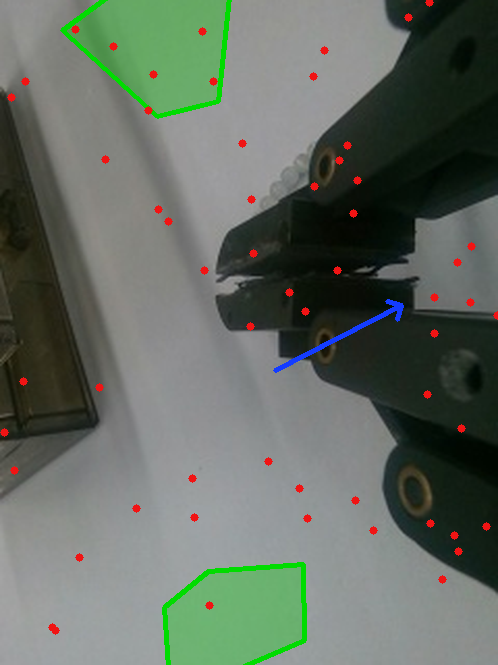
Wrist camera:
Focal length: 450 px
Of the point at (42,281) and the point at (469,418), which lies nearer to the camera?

the point at (469,418)

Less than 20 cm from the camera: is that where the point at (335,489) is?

yes

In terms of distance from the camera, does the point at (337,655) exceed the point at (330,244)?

yes

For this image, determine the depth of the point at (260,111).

Its depth is about 16.1 cm.

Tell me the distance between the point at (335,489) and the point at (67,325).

About 16.2 cm apart.

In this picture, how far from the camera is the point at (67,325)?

Roughly 23.3 cm.

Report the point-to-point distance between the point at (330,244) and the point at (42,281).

I get 19.9 cm.

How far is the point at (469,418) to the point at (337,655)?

The distance is about 12.7 cm.

